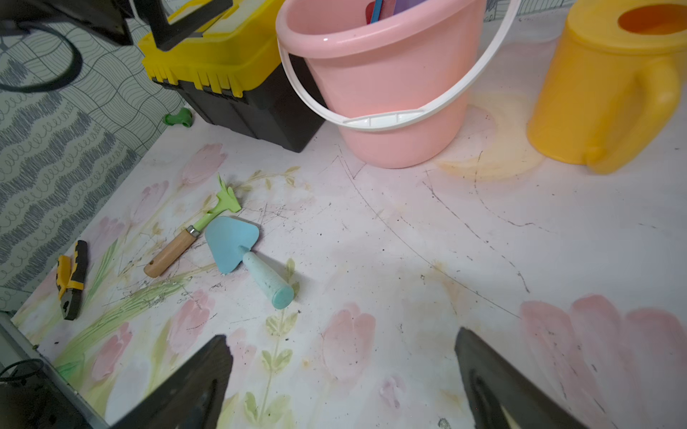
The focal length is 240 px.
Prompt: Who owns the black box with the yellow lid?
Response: The photo can't show that.

Prompt: How far into the scene is the yellow-lidded black toolbox at [223, 48], counting from the camera? Use a full sentence.
Response: The yellow-lidded black toolbox at [223, 48] has a depth from the camera of 288 mm.

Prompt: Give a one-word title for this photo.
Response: Gardening

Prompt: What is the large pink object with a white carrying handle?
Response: a bucket

Prompt: Estimate the distance from the camera to the yellow watering can at [595, 97]. Use a full sentence.
Response: The distance between the lens and the yellow watering can at [595, 97] is 206 mm.

Prompt: what is distance of the light-blue trowel at [232, 242] to the camera
Use a full sentence.
Response: From the viewpoint of this photo, the light-blue trowel at [232, 242] is 354 mm away.

Prompt: Estimate depth: the green rake at [227, 201]. Use a full sentence.
Response: The green rake at [227, 201] lies at roughly 407 mm from the camera.

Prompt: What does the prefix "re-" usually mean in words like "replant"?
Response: It usually means "again".

